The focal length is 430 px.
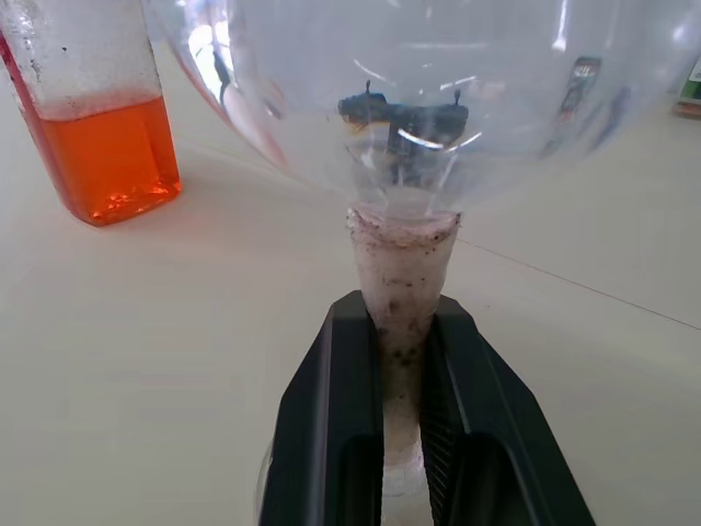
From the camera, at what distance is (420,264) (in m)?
0.07

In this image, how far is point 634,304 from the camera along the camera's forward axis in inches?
6.50

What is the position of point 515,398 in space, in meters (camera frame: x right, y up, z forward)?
(0.025, -0.020, 0.064)

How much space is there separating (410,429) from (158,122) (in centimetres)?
19.1

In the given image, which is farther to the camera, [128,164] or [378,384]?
[128,164]

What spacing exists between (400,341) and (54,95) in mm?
183

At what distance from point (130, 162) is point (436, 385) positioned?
0.19 metres

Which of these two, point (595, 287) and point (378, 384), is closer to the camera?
point (378, 384)

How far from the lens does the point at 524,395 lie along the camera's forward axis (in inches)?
2.56

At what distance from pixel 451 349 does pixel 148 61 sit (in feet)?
0.64

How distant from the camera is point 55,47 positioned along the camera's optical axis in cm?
16.8

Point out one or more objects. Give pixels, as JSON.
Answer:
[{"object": "orange-red drink", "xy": [111, 155]}]

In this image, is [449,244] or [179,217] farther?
[179,217]

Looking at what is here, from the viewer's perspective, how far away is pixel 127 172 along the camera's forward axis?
20.4 cm

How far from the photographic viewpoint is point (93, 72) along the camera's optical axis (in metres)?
0.18

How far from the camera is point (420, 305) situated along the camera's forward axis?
71 mm

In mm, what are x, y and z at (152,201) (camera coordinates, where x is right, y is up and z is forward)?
(-99, 32, 219)

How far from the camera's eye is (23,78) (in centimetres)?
16.9
